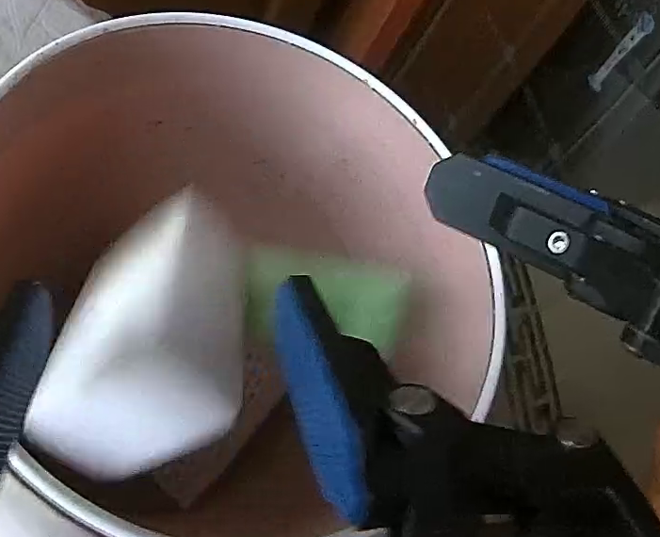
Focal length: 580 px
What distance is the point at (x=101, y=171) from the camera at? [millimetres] Depth: 264 mm.
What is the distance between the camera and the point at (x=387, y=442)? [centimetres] Depth: 8 cm.
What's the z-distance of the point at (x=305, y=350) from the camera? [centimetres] Close to 10 cm.
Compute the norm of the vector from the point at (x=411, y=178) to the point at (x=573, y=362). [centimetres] 112 cm
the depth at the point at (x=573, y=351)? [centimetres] Around 122 cm.
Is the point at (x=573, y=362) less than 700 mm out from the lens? No
